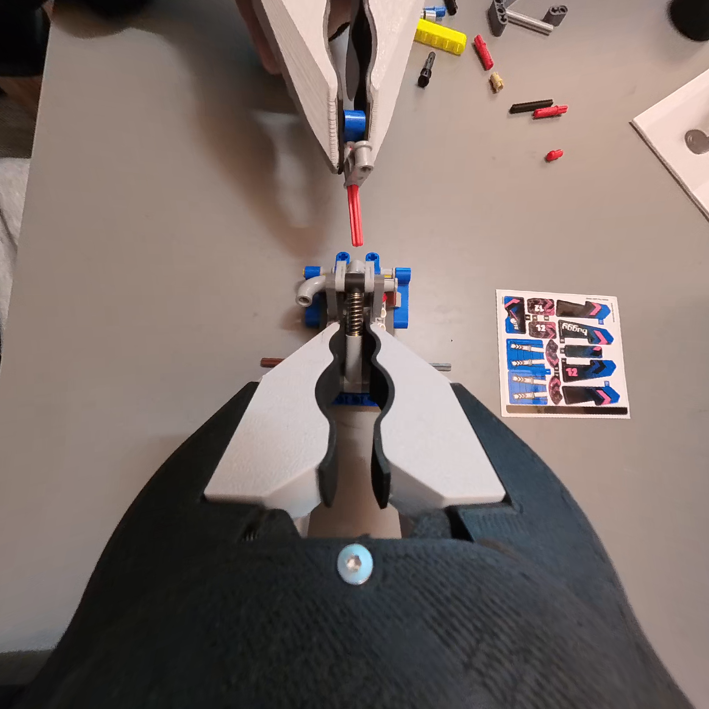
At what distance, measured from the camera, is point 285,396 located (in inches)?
3.51

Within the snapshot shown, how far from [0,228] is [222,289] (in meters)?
0.200

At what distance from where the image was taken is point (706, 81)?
0.758ft

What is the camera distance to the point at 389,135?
0.654 ft

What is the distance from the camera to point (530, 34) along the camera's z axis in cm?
22.3

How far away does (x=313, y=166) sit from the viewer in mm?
190

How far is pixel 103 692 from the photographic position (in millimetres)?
38

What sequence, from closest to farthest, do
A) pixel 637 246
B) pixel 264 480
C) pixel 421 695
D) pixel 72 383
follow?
pixel 421 695, pixel 264 480, pixel 72 383, pixel 637 246

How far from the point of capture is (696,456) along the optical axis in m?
0.194

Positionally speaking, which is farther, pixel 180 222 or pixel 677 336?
pixel 677 336

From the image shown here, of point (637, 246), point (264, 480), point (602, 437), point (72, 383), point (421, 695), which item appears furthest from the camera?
point (637, 246)

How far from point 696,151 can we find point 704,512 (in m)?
0.252

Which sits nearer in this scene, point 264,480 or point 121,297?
point 264,480

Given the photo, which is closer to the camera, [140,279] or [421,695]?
[421,695]

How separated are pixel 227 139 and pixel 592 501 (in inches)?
12.24

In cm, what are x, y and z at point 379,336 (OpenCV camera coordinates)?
(0.9, -0.7, 11.8)

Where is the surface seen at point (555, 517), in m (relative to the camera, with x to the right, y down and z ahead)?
(0.039, 0.032, 0.061)

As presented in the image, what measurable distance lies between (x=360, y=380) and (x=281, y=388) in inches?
1.97

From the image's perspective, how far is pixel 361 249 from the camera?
0.187 m

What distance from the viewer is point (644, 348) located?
200 millimetres

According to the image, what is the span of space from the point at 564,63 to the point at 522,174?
0.101 m

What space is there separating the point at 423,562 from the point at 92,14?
1.075 feet

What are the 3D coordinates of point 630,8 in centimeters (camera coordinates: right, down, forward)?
(21.7, -27.3, 23.7)
